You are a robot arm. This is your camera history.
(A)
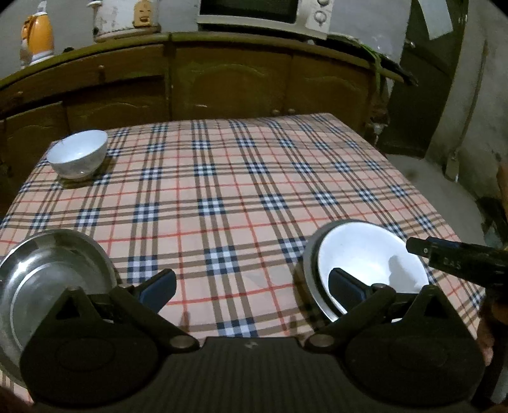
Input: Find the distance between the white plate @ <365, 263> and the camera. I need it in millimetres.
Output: 281 mm
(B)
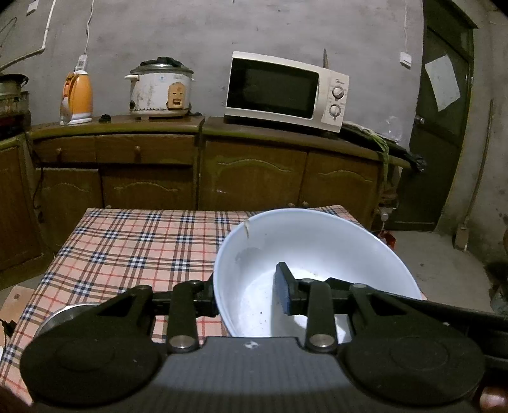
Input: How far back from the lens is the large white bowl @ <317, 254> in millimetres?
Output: 172 mm
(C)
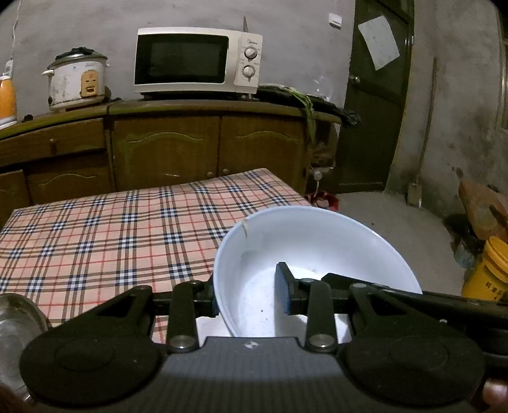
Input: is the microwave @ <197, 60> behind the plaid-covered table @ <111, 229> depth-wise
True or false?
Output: true
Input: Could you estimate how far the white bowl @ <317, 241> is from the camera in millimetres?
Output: 171 mm
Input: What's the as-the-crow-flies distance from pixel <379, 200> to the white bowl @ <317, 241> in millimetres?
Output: 2048 mm
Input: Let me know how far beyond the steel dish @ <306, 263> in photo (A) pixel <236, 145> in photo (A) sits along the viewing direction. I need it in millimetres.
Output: 262 mm
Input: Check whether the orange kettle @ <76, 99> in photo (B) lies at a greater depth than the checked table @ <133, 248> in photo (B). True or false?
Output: true
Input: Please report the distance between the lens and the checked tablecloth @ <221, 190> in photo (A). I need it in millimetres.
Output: 387 mm
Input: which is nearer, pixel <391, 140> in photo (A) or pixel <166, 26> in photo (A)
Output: pixel <166, 26> in photo (A)
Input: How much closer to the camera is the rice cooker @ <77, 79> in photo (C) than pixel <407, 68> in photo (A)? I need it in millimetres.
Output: 606 mm
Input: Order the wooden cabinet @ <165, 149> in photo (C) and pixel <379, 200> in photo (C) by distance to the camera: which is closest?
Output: the wooden cabinet @ <165, 149> in photo (C)
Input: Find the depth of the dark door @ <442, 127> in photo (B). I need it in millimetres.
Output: 1373 mm
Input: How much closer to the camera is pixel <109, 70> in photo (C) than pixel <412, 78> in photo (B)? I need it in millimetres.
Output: 287 mm
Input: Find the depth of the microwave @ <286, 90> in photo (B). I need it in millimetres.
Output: 764 mm
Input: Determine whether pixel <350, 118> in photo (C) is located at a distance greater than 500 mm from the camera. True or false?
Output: true
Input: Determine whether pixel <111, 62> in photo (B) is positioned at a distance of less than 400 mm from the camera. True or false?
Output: false
